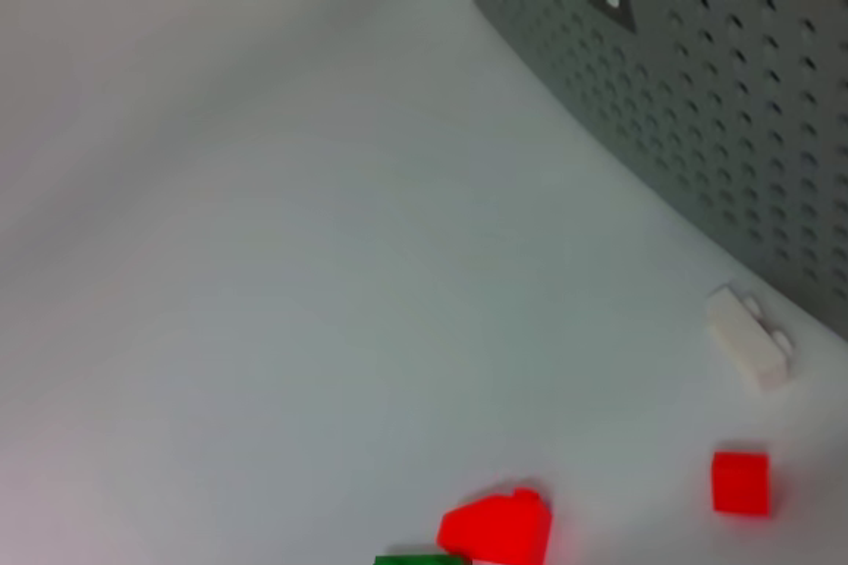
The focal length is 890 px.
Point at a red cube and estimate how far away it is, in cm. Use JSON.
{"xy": [738, 473], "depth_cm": 26.3}
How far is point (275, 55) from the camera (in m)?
0.438
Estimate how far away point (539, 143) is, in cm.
35.8
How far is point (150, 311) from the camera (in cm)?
39.4
